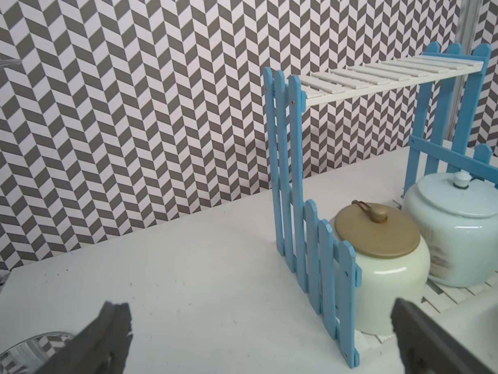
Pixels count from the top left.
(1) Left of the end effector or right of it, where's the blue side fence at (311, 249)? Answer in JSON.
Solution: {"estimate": "right"}
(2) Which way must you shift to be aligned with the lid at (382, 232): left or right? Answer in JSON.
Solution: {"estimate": "right"}
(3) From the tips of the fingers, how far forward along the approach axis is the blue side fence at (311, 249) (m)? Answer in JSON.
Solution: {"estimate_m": 0.191}
